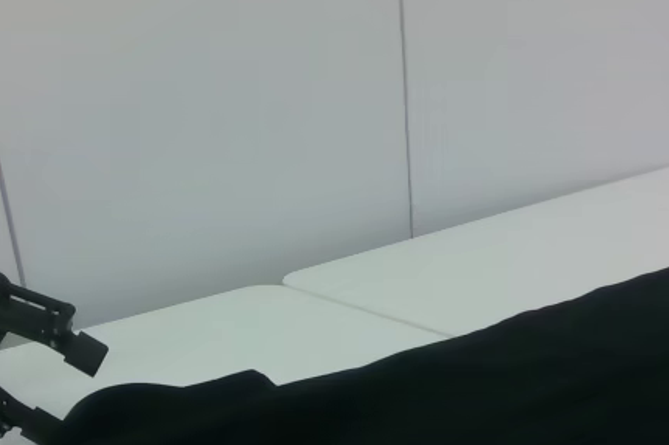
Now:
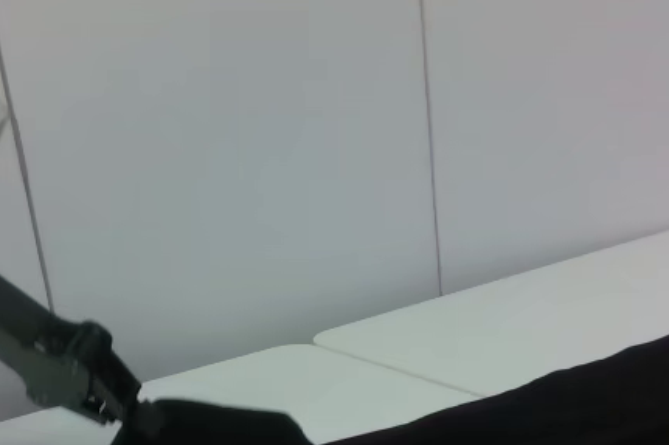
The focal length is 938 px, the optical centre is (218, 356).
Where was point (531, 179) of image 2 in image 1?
[505, 119]
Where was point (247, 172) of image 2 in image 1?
[216, 107]
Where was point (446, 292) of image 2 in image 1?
[419, 233]
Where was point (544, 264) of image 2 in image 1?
[515, 207]
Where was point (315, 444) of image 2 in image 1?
[277, 384]
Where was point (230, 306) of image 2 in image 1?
[197, 246]
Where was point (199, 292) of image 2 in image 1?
[165, 231]
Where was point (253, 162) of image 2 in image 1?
[222, 96]
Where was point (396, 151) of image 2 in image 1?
[369, 87]
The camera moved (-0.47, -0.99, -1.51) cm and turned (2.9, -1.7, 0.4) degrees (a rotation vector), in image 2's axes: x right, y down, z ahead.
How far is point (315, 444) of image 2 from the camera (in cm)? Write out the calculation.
Match in image 1: (277, 384)
Lens distortion: small
With the camera's turn undone = (277, 384) rotated by (-2.9, 1.7, -0.4) degrees = (306, 431)
Parallax in y = 431 - 444 = -13 px
Pixels from centre = 431 - 356 = 75 px
Depth = (focal length · move down - pixels from centre · move ahead) / parallax = (938 · (-0.99) - 75 · (-1.51)) / (-13) = (-928.62 - (-113.25)) / (-13) = -815.37 / (-13) = 62.7 cm
